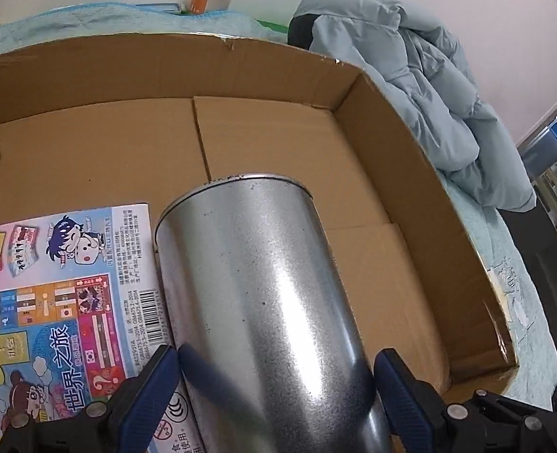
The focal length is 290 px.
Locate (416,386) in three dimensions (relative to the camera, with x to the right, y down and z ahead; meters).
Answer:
(0.045, 0.050, 0.077)

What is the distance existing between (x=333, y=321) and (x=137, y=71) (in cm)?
25.6

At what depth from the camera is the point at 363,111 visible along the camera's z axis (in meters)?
0.297

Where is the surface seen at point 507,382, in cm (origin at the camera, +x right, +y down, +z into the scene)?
(16.9, 10.5, 14.3)

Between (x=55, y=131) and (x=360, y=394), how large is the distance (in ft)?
0.934

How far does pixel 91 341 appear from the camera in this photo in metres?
0.104

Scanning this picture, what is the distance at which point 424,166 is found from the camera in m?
0.240

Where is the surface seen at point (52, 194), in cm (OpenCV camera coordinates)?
(-15.9, -2.9, 16.3)

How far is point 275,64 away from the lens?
0.860 ft

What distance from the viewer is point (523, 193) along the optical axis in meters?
0.350

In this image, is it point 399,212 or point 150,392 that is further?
point 399,212

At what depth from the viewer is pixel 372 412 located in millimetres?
88

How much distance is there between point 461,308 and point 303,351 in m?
0.190

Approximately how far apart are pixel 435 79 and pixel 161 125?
0.355 metres

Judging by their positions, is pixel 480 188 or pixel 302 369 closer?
pixel 302 369

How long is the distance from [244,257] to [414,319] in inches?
7.35

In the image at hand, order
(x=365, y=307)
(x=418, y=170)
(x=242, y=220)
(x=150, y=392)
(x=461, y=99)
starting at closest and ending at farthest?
(x=150, y=392)
(x=242, y=220)
(x=365, y=307)
(x=418, y=170)
(x=461, y=99)

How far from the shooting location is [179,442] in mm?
95

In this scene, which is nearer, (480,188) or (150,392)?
(150,392)

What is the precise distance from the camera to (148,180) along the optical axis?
0.654ft

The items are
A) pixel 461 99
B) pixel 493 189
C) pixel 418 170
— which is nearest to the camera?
pixel 418 170

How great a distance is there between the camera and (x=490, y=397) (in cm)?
7.7

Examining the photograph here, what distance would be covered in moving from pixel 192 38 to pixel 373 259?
24.7cm
